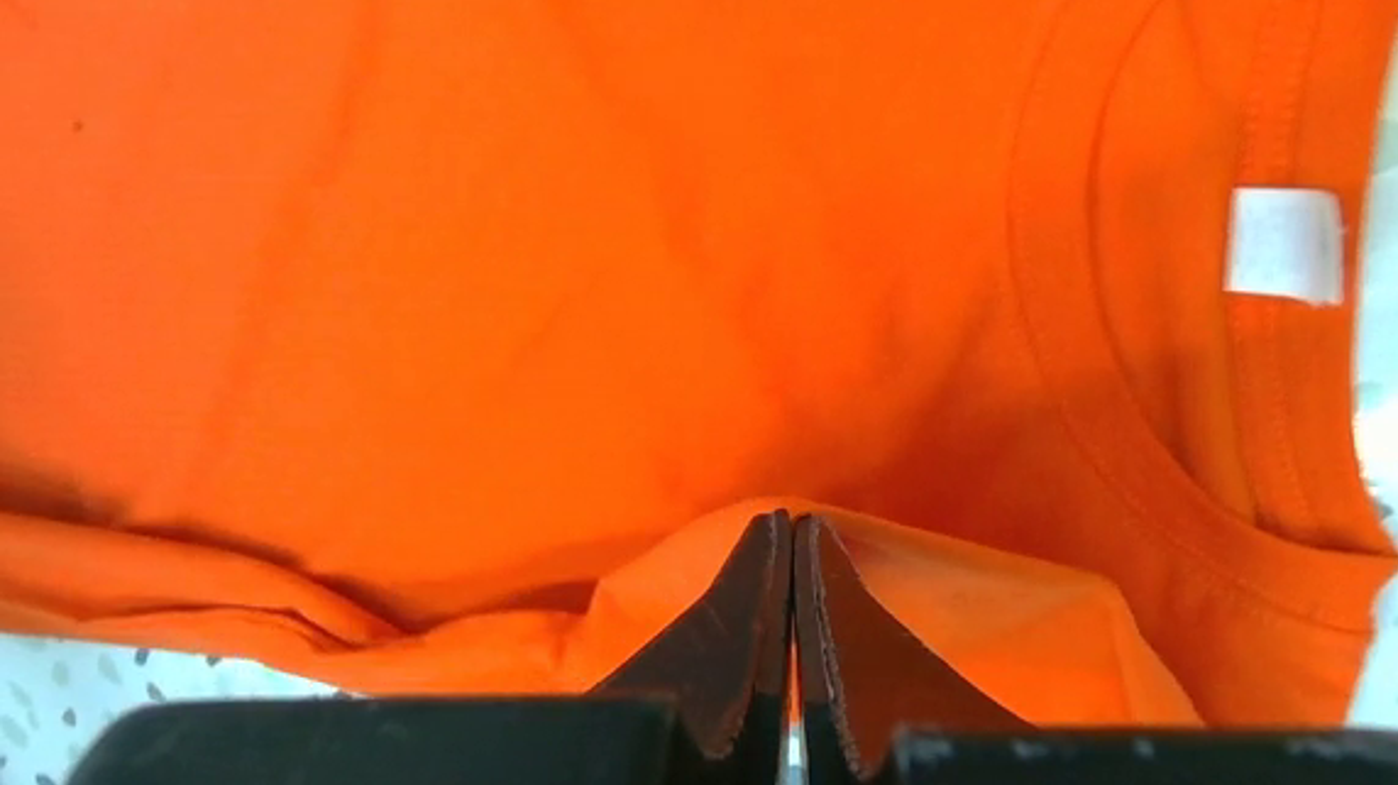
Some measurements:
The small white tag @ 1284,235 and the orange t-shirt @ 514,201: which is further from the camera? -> The orange t-shirt.
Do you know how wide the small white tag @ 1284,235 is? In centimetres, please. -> About 2.7 centimetres.
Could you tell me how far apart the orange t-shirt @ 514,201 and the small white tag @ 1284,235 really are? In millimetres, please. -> About 219 millimetres.
